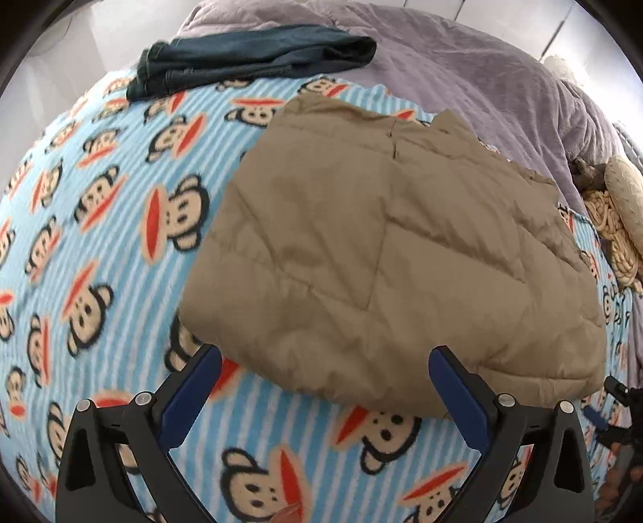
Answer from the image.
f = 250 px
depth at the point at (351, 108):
201 mm
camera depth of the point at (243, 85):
269 mm
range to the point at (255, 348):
141 mm
